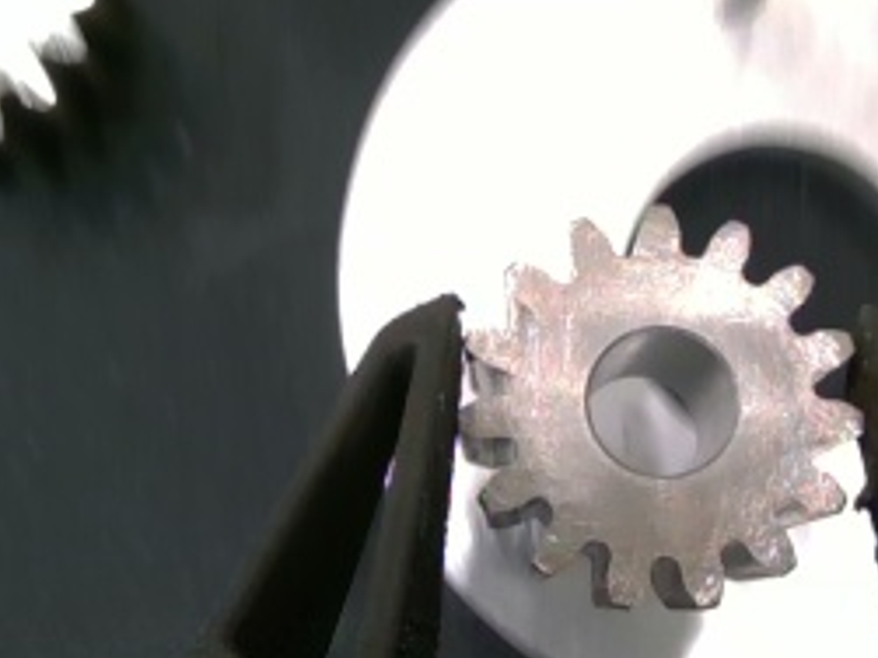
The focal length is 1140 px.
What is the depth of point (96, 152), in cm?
17.9
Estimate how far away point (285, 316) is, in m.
0.18
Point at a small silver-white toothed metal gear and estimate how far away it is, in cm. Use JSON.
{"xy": [673, 519], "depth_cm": 11.2}
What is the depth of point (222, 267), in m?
0.18
